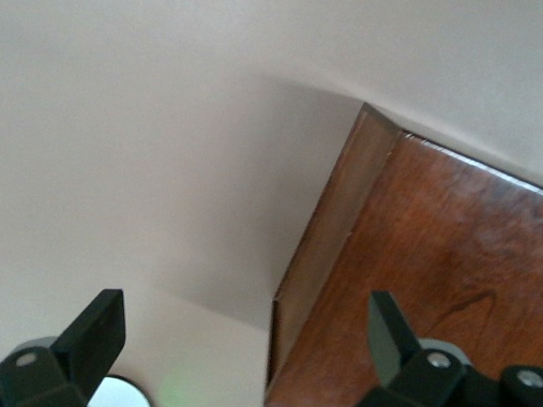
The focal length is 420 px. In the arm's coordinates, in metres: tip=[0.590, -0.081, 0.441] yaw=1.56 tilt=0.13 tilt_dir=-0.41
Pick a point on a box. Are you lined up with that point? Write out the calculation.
Box: pixel (440, 258)
Where the gripper would land: (280, 133)
Offset right in the picture ≈ 0.163 m
Offset up in the picture ≈ -0.093 m
Picture right, in the arm's axes = (cos(yaw), sin(yaw)) = (cos(1.56), sin(1.56)) = (0.011, 1.000)
Picture up, in the arm's axes = (-sin(yaw), cos(yaw)) = (-1.000, 0.011)
Move = offset right × picture right + offset up × picture up = 0.163 × (0.011, 1.000) + (-0.093) × (-1.000, 0.011) = (0.095, 0.162) m
New position = tip + move = (0.590, -0.081) + (0.095, 0.162) = (0.685, 0.081) m
Length of the move = √(0.095² + 0.162²) = 0.188 m
Lined up (within 0.02 m)? 0.188 ≥ 0.02, so no
